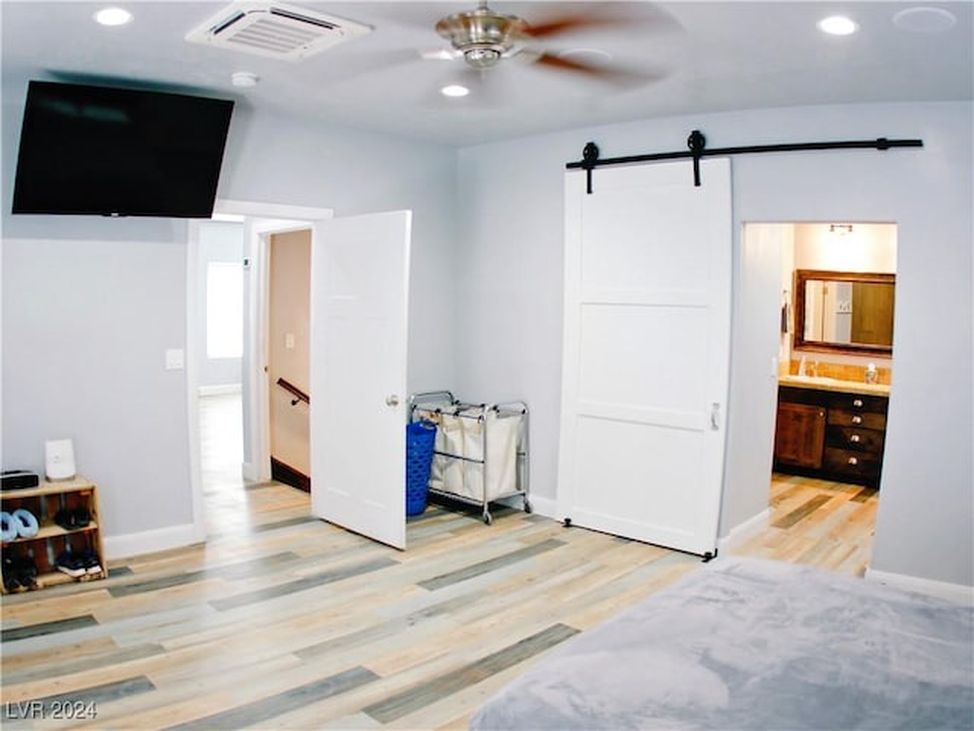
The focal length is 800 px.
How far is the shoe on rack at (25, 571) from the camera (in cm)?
404.7
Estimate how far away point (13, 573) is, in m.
3.998
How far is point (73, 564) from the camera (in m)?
4.164
